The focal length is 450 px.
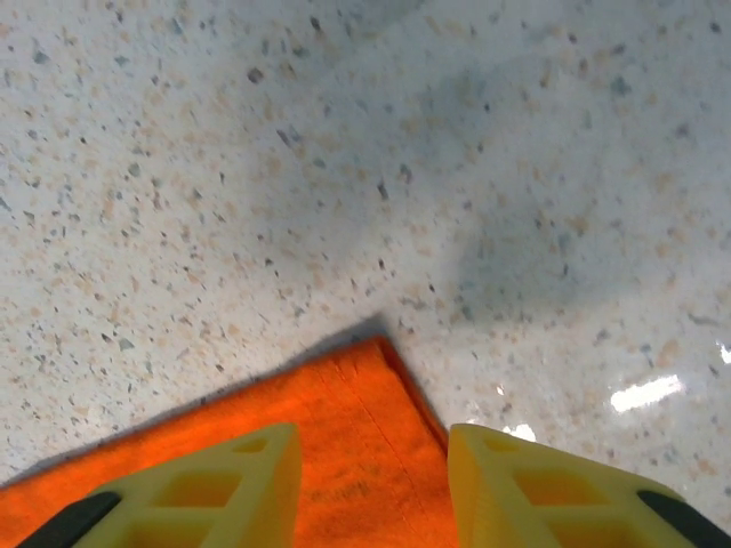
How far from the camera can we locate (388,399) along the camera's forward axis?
0.390 feet

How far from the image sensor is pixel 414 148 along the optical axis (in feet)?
0.329

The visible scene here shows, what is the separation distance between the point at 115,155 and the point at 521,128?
102mm

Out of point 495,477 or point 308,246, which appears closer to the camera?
point 495,477

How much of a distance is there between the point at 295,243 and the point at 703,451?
0.113 meters

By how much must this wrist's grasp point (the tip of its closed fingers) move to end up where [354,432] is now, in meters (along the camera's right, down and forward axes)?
(-0.005, 0.009, 0.034)

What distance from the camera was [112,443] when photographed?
153 millimetres

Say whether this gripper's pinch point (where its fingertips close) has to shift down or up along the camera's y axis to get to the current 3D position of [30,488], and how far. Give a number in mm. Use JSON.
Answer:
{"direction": "down", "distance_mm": 46}

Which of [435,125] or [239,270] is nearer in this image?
[435,125]

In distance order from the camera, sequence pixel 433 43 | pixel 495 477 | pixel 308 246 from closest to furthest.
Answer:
pixel 495 477 → pixel 433 43 → pixel 308 246

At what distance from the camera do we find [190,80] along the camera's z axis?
10.6 centimetres

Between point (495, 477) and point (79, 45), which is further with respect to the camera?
point (79, 45)

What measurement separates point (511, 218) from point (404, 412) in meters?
0.057

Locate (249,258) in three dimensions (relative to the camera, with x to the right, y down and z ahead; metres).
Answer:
(-0.031, -0.005, 0.118)

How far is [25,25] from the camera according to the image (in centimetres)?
11.1

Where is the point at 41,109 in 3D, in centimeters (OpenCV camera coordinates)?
(-8.6, -4.5, 11.7)

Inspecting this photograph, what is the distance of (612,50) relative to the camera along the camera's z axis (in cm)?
8.6

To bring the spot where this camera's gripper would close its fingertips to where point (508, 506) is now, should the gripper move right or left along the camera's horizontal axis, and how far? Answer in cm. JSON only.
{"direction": "right", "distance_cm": 1.8}

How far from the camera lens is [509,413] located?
0.382 ft

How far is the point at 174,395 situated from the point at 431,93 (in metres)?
0.116

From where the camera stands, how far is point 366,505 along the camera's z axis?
0.135 m

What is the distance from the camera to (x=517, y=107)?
9.3 centimetres

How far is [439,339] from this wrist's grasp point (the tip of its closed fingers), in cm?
3.3

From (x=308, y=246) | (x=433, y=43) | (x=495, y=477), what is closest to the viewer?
(x=495, y=477)

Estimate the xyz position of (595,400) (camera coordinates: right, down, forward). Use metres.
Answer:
(0.057, 0.030, 0.110)

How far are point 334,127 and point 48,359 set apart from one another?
4.91 inches

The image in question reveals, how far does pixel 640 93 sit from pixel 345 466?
119 millimetres
